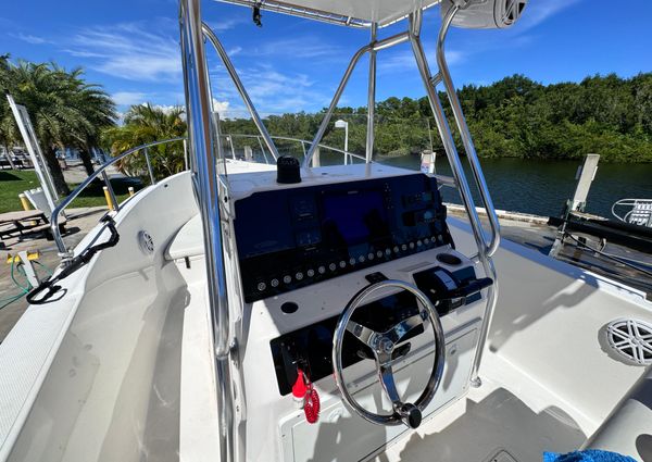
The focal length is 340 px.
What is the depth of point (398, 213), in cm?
131.0
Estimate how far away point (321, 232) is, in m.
1.169
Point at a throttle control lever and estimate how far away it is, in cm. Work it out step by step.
Location: (448, 288)
Edges: (416, 285), (491, 284)
Apparent size = sqrt((491 - 416)^2 + (285 - 284)^2) = 75 px
Physical size ≈ 23.8 cm
Depth = focal length * physical size / apparent size = 340 * 23.8 / 75 = 107.9 cm
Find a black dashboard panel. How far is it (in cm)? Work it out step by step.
Location: (333, 229)
Edges: (239, 251), (441, 205)
Apparent size = sqrt((441 - 239)^2 + (251 - 205)^2) = 207 px
Physical size ≈ 72.4 cm
Depth = focal length * physical size / apparent size = 340 * 72.4 / 207 = 118.9 cm
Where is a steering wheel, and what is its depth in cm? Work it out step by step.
Location: (386, 354)
Edges: (381, 281), (397, 424)
Apparent size = sqrt((397 - 381)^2 + (424 - 281)^2) = 144 px
Physical size ≈ 37.2 cm
Depth = focal length * physical size / apparent size = 340 * 37.2 / 144 = 87.8 cm
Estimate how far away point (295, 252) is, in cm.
112.5
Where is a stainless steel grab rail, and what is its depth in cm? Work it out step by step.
Location: (459, 176)
Edges: (419, 13), (478, 385)
Apparent size = sqrt((478 - 419)^2 + (385 - 13)^2) = 377 px
Physical size ≈ 139.7 cm
Depth = focal length * physical size / apparent size = 340 * 139.7 / 377 = 126.0 cm
